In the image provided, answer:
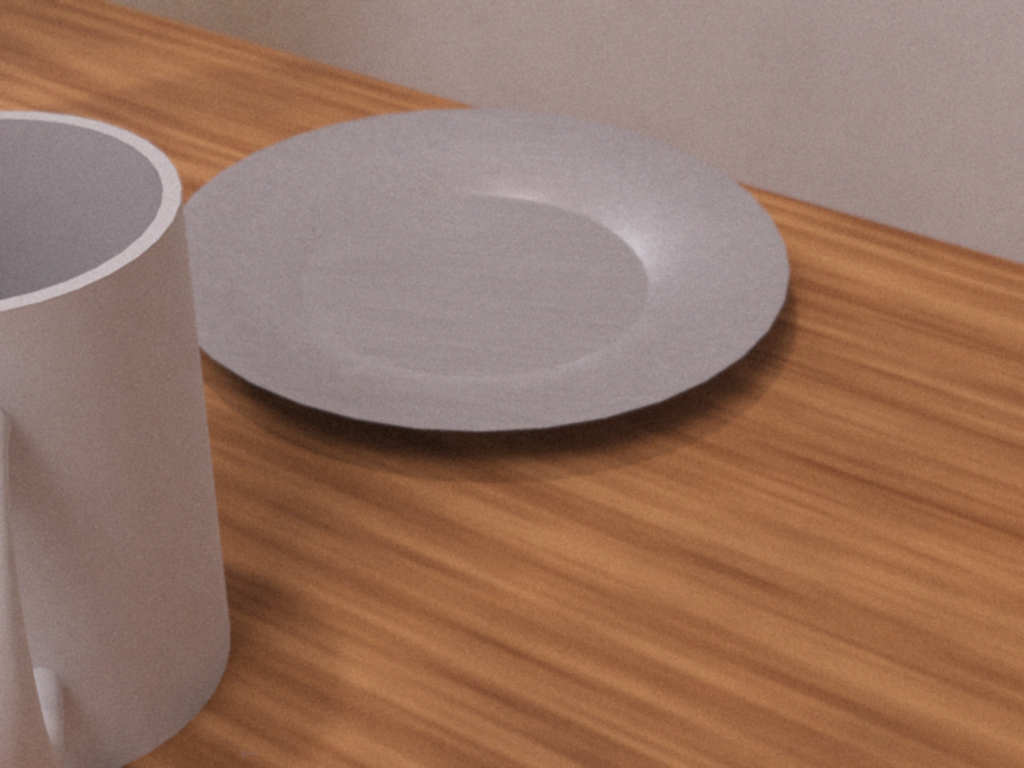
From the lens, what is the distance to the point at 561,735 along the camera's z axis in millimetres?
314

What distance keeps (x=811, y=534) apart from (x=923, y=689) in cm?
5.0

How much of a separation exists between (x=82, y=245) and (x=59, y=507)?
6.4cm

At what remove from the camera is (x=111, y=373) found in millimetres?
262

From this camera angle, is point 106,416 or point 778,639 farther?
point 778,639

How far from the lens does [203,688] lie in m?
0.32

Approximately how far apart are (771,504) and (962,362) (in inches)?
3.24

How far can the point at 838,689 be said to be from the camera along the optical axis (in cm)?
32.6

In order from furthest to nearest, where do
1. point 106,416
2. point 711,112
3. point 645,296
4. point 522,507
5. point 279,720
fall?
1. point 711,112
2. point 645,296
3. point 522,507
4. point 279,720
5. point 106,416

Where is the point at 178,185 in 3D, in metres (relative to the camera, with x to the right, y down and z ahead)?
(-0.057, -0.034, 0.277)

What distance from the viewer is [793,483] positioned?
14.94 inches

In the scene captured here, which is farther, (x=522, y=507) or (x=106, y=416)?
(x=522, y=507)

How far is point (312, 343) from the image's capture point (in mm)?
408

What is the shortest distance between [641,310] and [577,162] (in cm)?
7.3

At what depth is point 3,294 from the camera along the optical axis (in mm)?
318

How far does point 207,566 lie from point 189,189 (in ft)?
0.69

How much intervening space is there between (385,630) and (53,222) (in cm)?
10.6

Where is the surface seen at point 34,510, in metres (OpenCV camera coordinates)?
(-0.078, 0.021, 0.266)

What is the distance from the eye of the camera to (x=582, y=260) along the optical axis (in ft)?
1.49

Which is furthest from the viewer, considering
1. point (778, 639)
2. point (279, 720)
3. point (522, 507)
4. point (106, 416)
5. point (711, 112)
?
point (711, 112)

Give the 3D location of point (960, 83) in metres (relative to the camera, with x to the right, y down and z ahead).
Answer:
(0.153, -0.102, 0.554)

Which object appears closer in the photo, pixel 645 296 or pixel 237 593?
pixel 237 593

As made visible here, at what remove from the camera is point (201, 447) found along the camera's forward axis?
297mm
